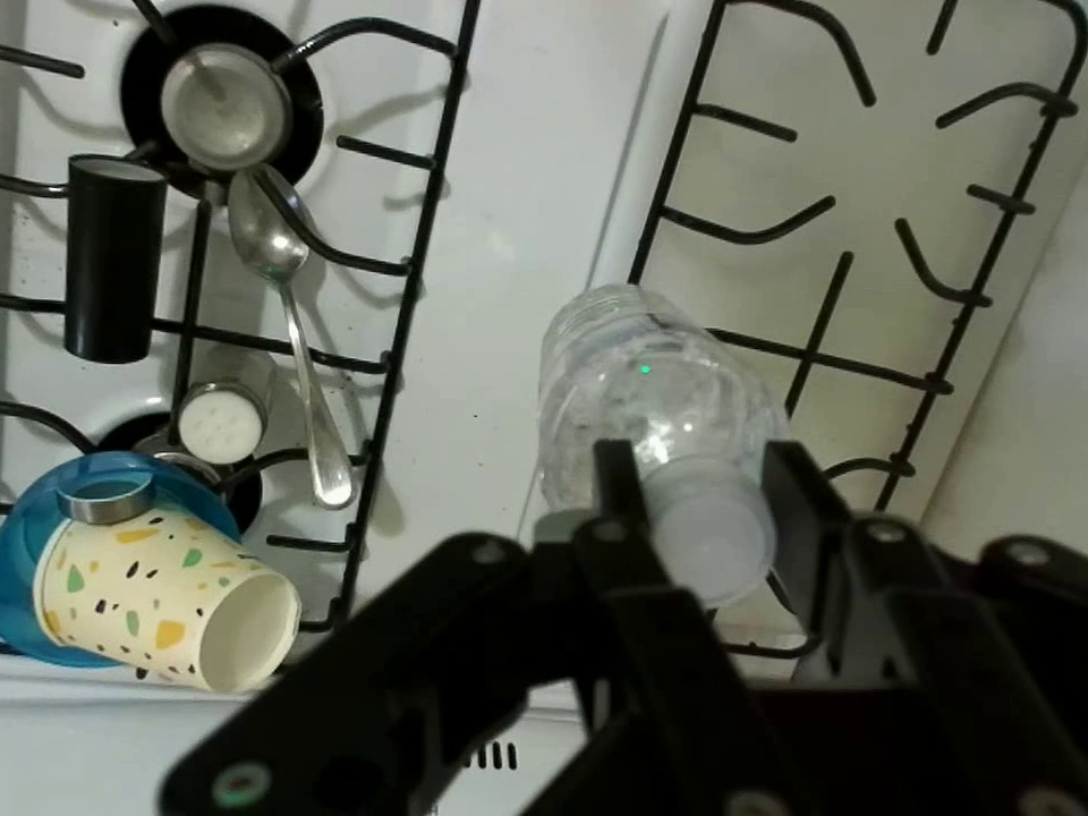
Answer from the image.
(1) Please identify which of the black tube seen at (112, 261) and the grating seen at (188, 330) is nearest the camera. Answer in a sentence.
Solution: Looking at the black tube seen at (112, 261) and the grating seen at (188, 330), what sits nearer the lens is the black tube.
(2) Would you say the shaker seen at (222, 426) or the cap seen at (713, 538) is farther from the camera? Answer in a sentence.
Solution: In terms of distance to the camera, between the shaker seen at (222, 426) and the cap seen at (713, 538) the larger belongs to the shaker.
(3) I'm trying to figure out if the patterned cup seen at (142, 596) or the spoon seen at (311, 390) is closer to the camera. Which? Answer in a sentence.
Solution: In this photo, of the patterned cup seen at (142, 596) and the spoon seen at (311, 390), the one closer to the camera is the patterned cup.
